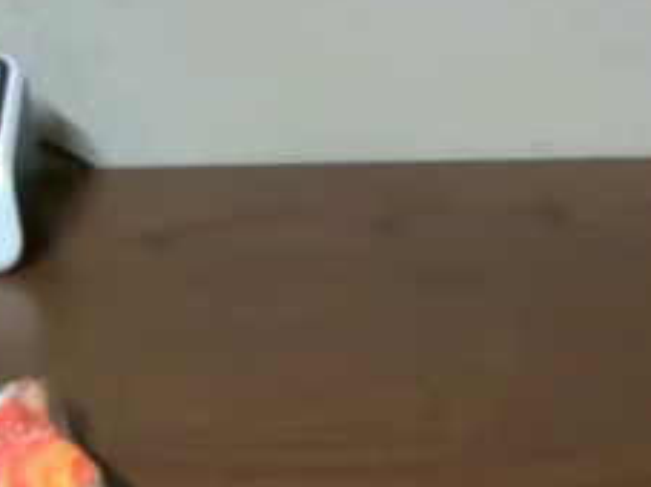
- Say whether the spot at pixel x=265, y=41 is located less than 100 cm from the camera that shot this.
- yes
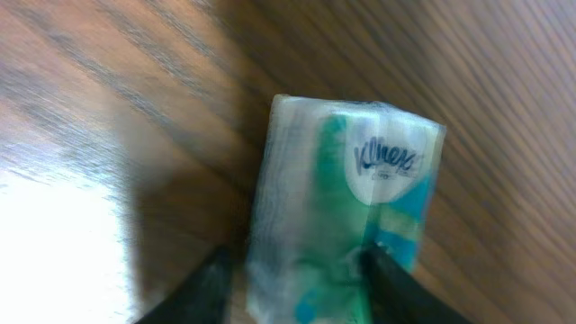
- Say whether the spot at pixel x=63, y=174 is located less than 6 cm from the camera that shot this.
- no
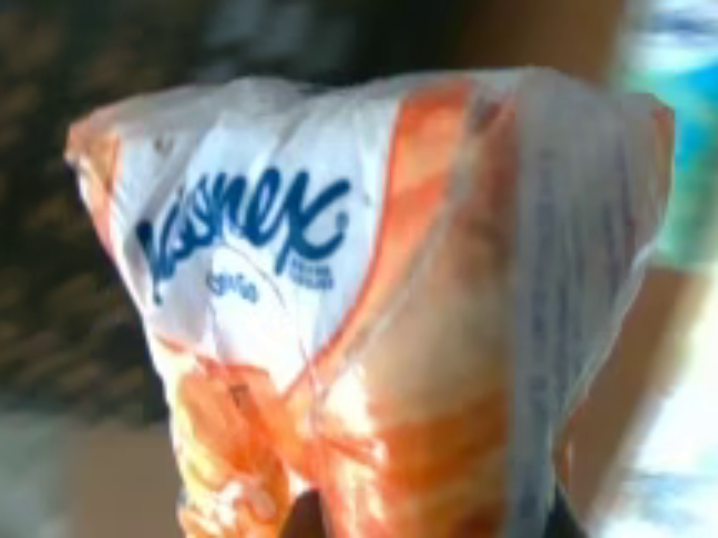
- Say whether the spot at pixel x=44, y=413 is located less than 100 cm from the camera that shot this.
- yes
